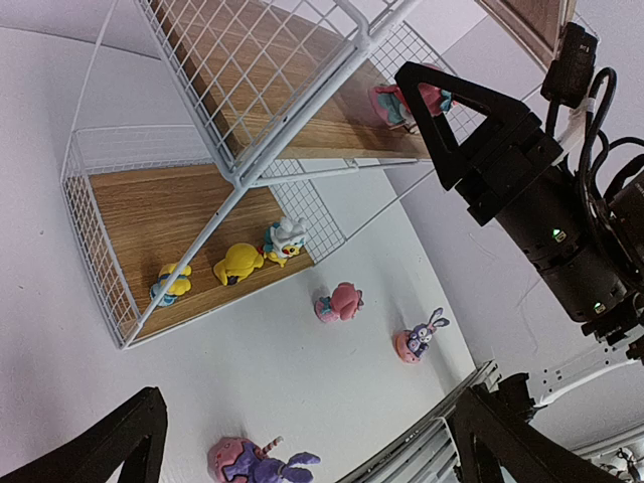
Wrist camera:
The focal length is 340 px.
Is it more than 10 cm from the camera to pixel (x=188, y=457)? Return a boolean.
True
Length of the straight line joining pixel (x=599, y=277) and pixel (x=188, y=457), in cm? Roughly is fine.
35 cm
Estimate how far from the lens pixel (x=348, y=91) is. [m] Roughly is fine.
0.25 m
